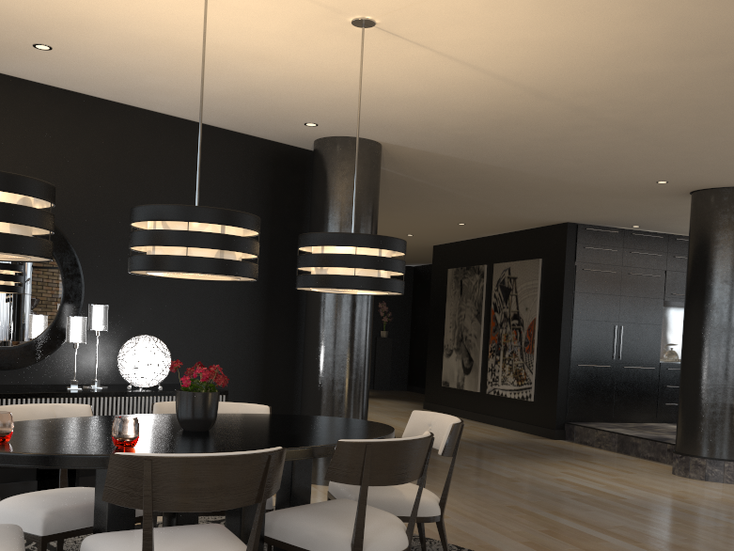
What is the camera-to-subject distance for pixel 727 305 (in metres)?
7.73

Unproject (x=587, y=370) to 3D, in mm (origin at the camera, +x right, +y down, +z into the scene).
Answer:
(2810, 1216, 10533)

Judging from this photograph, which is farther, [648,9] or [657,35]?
[657,35]

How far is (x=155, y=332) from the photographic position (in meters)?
6.05

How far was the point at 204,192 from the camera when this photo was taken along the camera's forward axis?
6378 mm

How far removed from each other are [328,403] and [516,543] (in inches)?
81.2

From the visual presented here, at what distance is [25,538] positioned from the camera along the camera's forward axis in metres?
3.26

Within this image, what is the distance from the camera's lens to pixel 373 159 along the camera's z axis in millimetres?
6680

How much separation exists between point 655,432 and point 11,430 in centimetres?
837

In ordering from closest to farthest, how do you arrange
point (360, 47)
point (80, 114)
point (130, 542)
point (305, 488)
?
point (130, 542), point (305, 488), point (360, 47), point (80, 114)

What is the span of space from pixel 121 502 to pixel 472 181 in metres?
6.14

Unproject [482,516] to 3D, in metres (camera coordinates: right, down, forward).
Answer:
(0.80, 1.65, 5.58)

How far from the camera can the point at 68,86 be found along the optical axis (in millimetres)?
5595

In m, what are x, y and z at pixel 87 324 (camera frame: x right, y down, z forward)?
(-1.92, 0.34, 5.69)

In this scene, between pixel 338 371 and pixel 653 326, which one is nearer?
pixel 338 371

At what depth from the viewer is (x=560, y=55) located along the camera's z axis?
4.56 m

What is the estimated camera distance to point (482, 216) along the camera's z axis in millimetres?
10464

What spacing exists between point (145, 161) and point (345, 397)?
2.31 metres

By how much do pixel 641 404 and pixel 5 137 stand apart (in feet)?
27.8

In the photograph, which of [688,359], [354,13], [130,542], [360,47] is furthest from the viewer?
[688,359]

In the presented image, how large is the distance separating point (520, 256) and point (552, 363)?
5.51 ft

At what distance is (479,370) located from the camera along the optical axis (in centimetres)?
1217
